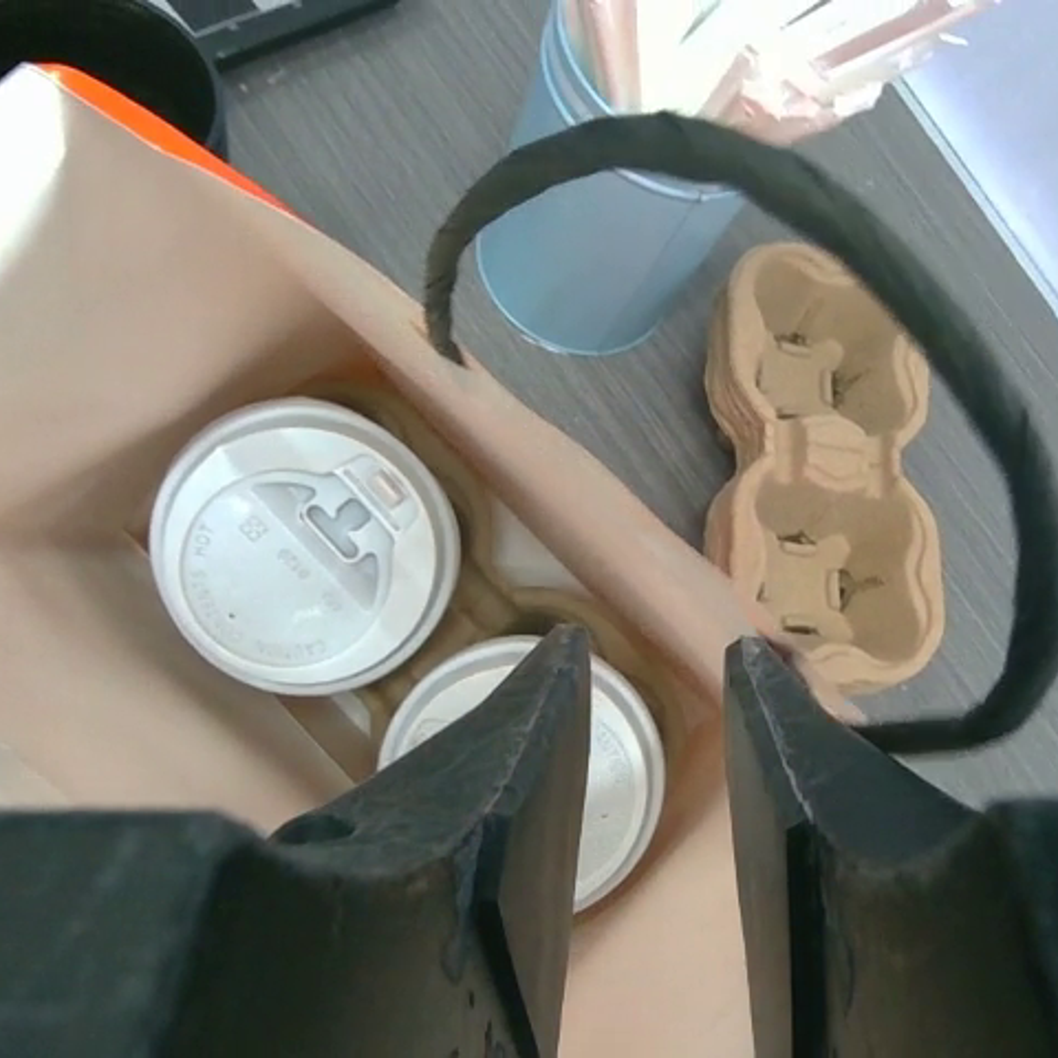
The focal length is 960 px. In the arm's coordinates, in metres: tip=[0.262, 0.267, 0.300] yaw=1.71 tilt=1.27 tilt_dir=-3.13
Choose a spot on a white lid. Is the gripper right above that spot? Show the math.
White lid: pixel (305, 527)
Going straight down, the gripper lands at: (411, 814)
Error right in the image ≈ -0.055 m
Error up in the image ≈ 0.072 m
Image right, in the arm's axes = (cos(yaw), sin(yaw)) = (cos(1.71), sin(1.71)) = (-0.139, 0.990)
Image up, in the arm's axes = (-sin(yaw), cos(yaw)) = (-0.990, -0.139)
Move = error right × image right + error up × image up = -0.055 × (-0.139, 0.990) + 0.072 × (-0.990, -0.139) = (-0.064, -0.064) m
Goal = tip + move = (0.262, 0.267) + (-0.064, -0.064) = (0.198, 0.203) m
Distance to move = √((-0.064)² + (-0.064)²) = 0.091 m
Lined up (within 0.02 m)? 0.091 ≥ 0.02, so no
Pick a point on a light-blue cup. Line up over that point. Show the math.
Light-blue cup: pixel (591, 254)
Going straight down, the gripper lands at: (411, 814)
Error right in the image ≈ 0.042 m
Error up in the image ≈ 0.227 m
Image right, in the arm's axes = (cos(yaw), sin(yaw)) = (cos(1.71), sin(1.71)) = (-0.139, 0.990)
Image up, in the arm's axes = (-sin(yaw), cos(yaw)) = (-0.990, -0.139)
Move = error right × image right + error up × image up = 0.042 × (-0.139, 0.990) + 0.227 × (-0.990, -0.139) = (-0.231, 0.010) m
Goal = tip + move = (0.262, 0.267) + (-0.231, 0.010) = (0.031, 0.277) m
Distance to move = √((-0.231)² + 0.010²) = 0.231 m
Already lined up (within 0.02 m)? 0.231 ≥ 0.02, so no
